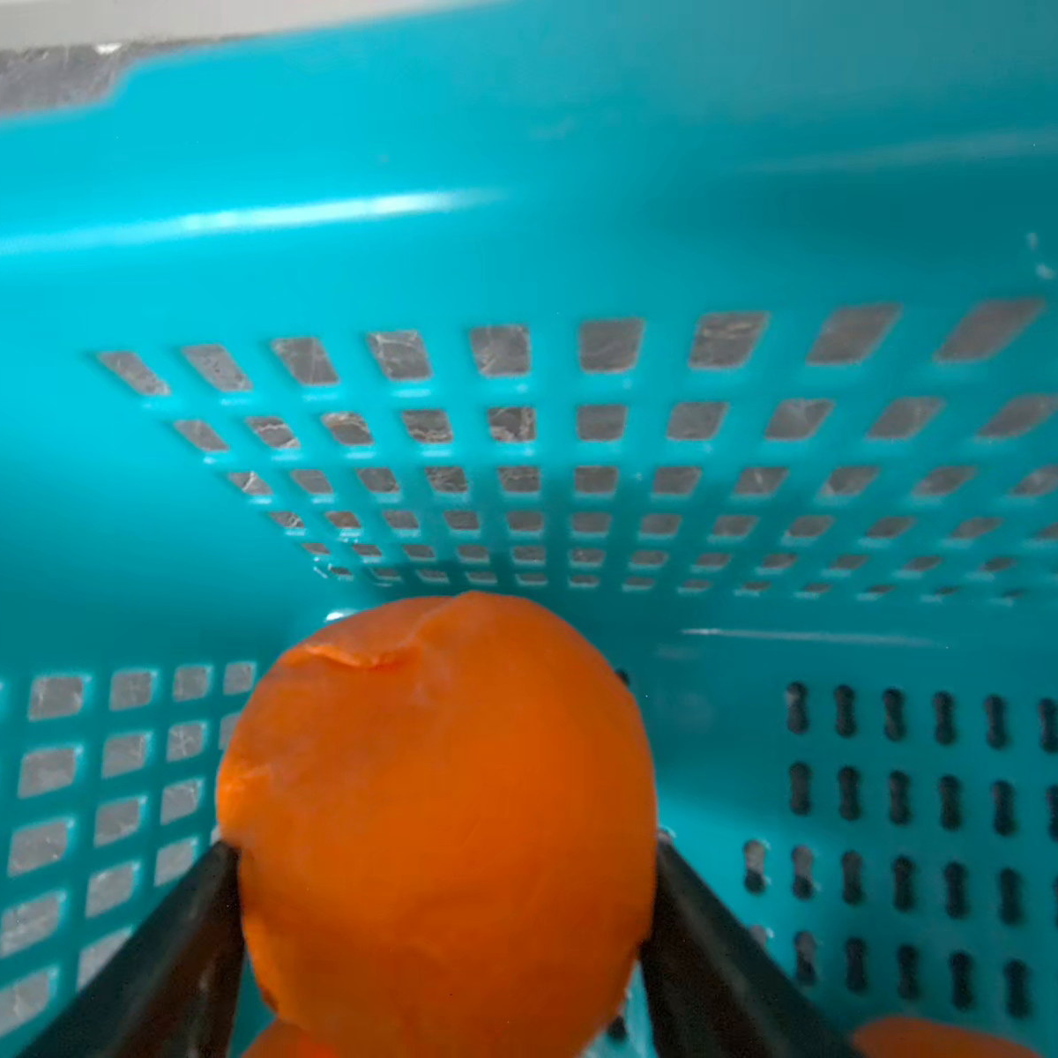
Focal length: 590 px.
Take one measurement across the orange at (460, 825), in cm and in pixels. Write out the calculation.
True size ≈ 6.0 cm
Endpoints: (219, 825), (655, 825)
Size in the image = 655 − 219 = 436 px
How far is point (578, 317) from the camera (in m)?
0.054
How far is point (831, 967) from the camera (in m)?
0.119
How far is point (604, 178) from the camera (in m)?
0.044
